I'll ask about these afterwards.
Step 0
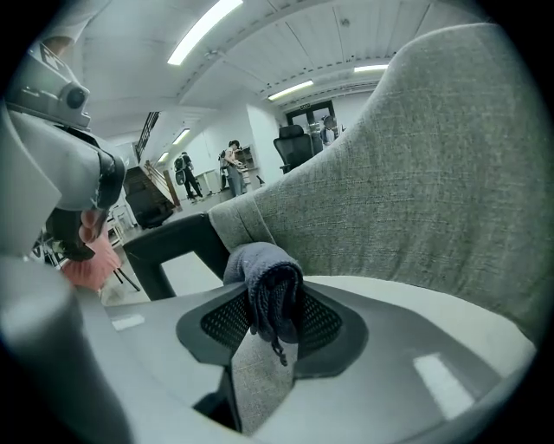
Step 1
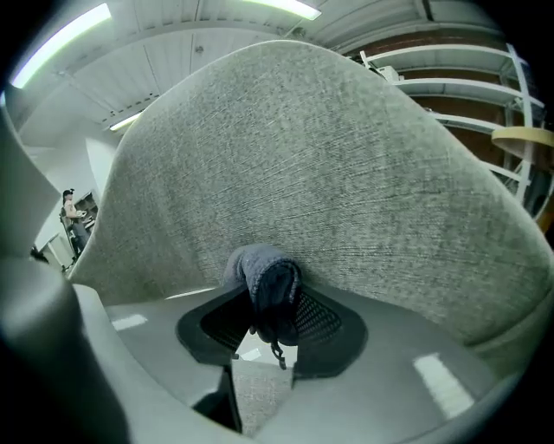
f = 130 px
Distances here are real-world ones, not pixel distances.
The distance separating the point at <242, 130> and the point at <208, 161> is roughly 0.04 metres.
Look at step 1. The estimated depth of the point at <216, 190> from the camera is 0.12 metres.
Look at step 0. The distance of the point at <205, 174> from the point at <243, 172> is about 1.55 metres.
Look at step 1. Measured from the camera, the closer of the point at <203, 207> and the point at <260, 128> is the point at <260, 128>.
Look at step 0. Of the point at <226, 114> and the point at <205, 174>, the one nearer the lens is the point at <226, 114>.
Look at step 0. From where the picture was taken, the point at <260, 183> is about 3.20 metres away.
